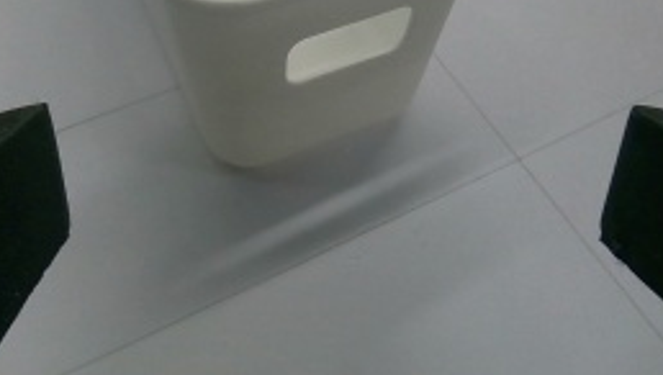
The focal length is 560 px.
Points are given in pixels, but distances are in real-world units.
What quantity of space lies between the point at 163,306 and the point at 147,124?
76 mm

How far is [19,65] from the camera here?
23.1 centimetres

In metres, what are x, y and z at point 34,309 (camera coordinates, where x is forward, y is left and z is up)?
(0.183, 0.100, -0.041)

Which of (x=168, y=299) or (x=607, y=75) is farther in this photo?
(x=607, y=75)

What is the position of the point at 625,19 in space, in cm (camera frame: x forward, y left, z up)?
(26.6, -13.7, 7.9)

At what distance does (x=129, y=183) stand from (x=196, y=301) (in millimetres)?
54

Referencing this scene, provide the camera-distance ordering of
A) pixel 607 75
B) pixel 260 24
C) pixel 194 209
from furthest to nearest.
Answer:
pixel 607 75 → pixel 194 209 → pixel 260 24

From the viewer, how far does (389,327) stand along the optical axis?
0.190 metres

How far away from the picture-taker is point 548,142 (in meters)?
0.231

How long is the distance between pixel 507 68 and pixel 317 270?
0.415 feet

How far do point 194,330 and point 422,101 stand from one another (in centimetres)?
12.9

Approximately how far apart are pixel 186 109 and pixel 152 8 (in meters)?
0.050

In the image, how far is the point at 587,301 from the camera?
200mm

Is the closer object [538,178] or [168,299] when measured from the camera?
[168,299]

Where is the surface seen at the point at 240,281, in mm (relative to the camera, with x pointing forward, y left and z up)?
(193, 32, -32)

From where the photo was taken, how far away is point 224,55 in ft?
0.484

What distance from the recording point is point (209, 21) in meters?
0.135

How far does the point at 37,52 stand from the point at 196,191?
10.2cm

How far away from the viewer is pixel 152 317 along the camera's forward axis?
185 mm

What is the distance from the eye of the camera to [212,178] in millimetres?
212

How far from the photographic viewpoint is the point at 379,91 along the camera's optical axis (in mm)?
200

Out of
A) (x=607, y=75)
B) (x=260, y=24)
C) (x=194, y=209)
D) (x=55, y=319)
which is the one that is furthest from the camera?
(x=607, y=75)

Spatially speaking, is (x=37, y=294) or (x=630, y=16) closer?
(x=37, y=294)
